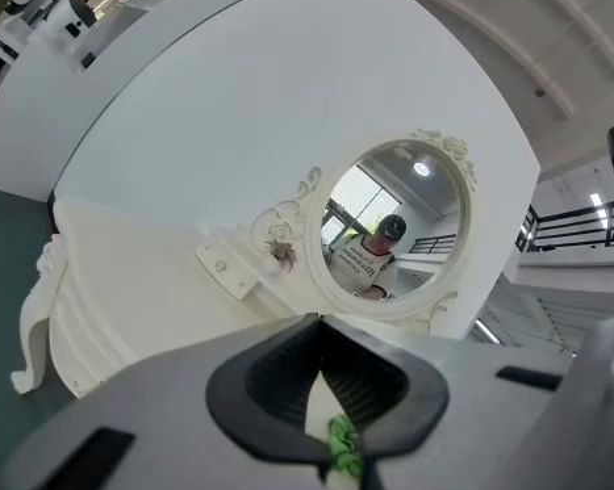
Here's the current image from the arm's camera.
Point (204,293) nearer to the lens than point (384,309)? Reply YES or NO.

YES.

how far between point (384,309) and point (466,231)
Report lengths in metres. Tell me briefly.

The segment joining point (384,309) and point (466,231) has a length of 0.384 meters.

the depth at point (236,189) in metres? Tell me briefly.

The depth of point (236,189) is 0.585 meters.

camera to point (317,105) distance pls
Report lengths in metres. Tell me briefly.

The range from the camera to point (317,105) is 0.581 meters.

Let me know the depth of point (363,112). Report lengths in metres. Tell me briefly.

Seen from the camera, point (363,112) lies at a depth of 0.571 meters.

